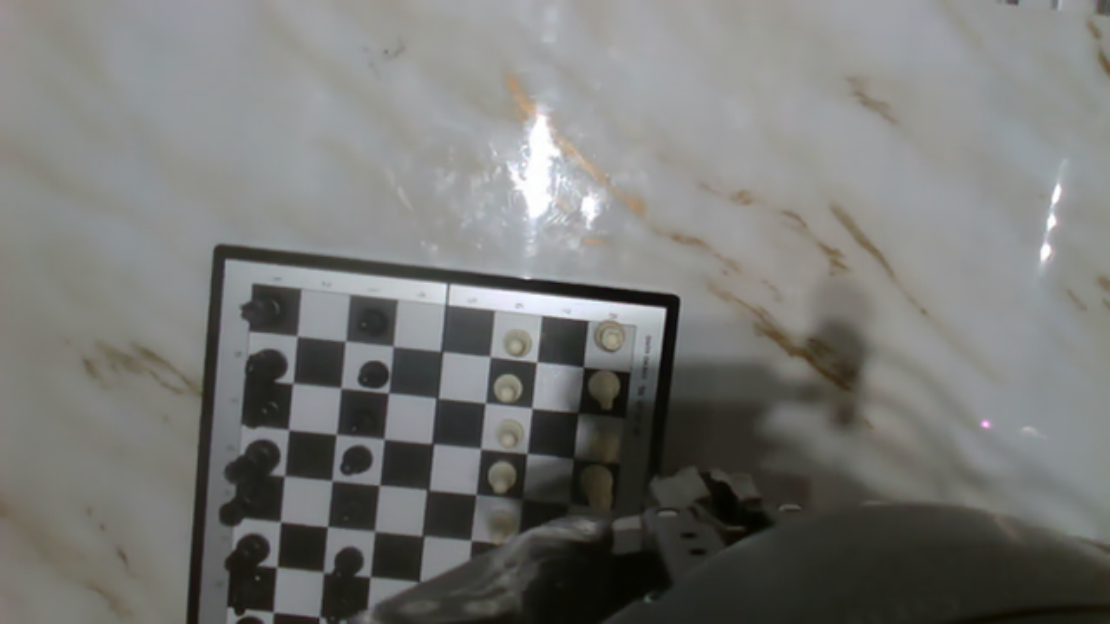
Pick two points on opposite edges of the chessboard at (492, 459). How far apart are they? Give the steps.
Actual size ≈ 21.5 cm
Edges: (202, 434), (653, 474)
Size in pixels = √((653 − 202)² + (474 − 434)²) = 453 px
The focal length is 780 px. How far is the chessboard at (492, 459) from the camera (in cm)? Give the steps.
Distance from the camera = focal length × actual size / size in pixels = 780 × 21.5 / 453 = 37.0 cm
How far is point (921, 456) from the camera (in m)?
0.392
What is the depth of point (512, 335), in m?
0.371
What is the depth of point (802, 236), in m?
0.384
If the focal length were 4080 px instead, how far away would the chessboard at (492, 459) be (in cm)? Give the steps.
Distance from the camera = focal length × actual size / size in pixels = 4080 × 21.5 / 453 = 193.6 cm
